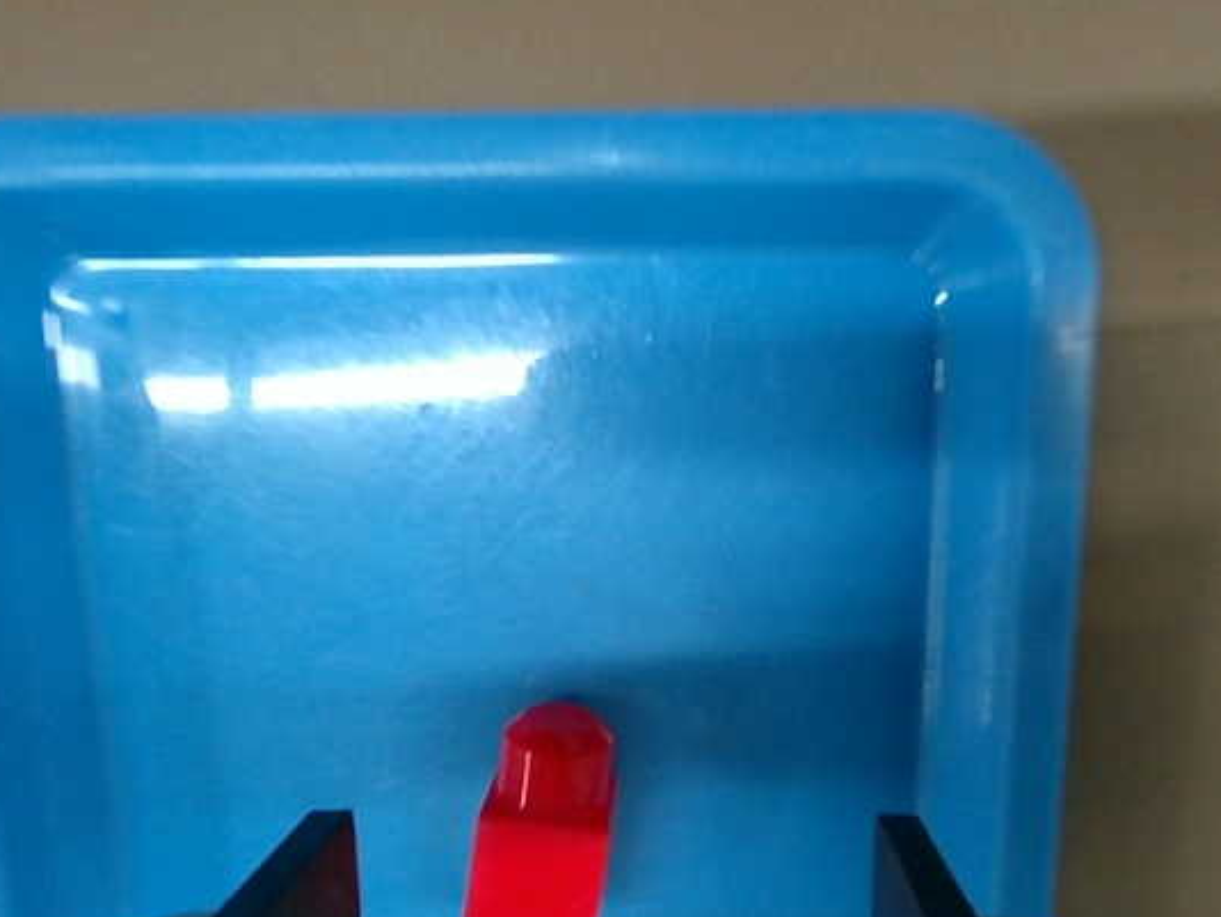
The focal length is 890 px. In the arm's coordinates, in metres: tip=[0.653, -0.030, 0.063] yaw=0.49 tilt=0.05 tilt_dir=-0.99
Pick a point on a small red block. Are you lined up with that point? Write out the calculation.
Small red block: at (543, 831)
Spot straight below the gripper: (629, 741)
Offset right in the picture ≈ -0.018 m
Offset up in the picture ≈ -0.008 m
Picture right, in the arm's axes = (cos(yaw), sin(yaw)) = (cos(0.49), sin(0.49)) = (0.882, 0.471)
Picture up, in the arm's axes = (-sin(yaw), cos(yaw)) = (-0.471, 0.882)
Move = offset right × picture right + offset up × picture up = -0.018 × (0.882, 0.471) + (-0.008) × (-0.471, 0.882) = (-0.012, -0.016) m
New position = tip + move = (0.653, -0.030) + (-0.012, -0.016) = (0.641, -0.046) m
Length of the move = √((-0.012)² + (-0.016)²) = 0.02000 m
Lined up (within 0.02 m)? 0.02000 ≥ 0.02, so no
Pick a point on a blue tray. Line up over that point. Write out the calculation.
Blue tray: at (360, 437)
Spot straight below the gripper: (629, 741)
Offset right in the picture ≈ -0.062 m
Offset up in the picture ≈ 0.079 m
Picture right, in the arm's axes = (cos(yaw), sin(yaw)) = (cos(0.49), sin(0.49)) = (0.882, 0.471)
Picture up, in the arm's axes = (-sin(yaw), cos(yaw)) = (-0.471, 0.882)
Move = offset right × picture right + offset up × picture up = -0.062 × (0.882, 0.471) + 0.079 × (-0.471, 0.882) = (-0.092, 0.040) m
New position = tip + move = (0.653, -0.030) + (-0.092, 0.040) = (0.561, 0.010) m
Length of the move = √((-0.092)² + 0.040²) = 0.100 m
Lined up before the move (within 0.02 m)? 0.100 ≥ 0.02, so no
